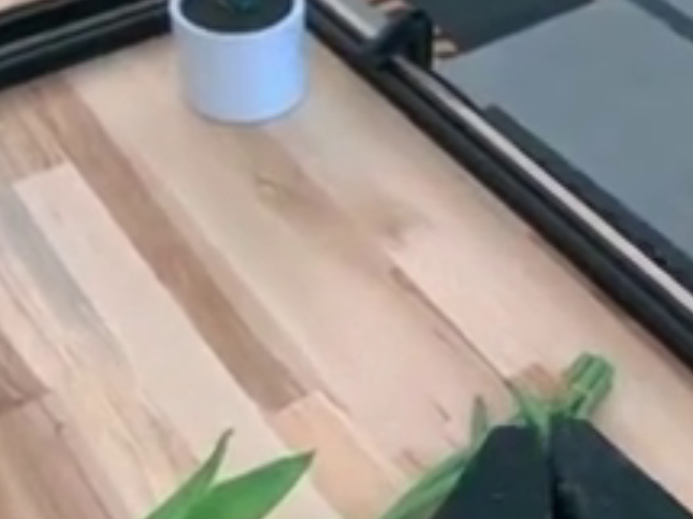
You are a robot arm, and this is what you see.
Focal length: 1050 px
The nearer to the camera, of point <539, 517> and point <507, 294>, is point <539, 517>.
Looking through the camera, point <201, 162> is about seventy-six centimetres away.
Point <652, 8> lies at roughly two hundred fifty-nine centimetres from the camera.
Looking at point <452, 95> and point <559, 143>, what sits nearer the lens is point <452, 95>.
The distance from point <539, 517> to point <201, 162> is sixty-nine centimetres.
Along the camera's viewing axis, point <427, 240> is seventy centimetres out.
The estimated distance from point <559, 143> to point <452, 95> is one hundred forty-seven centimetres.
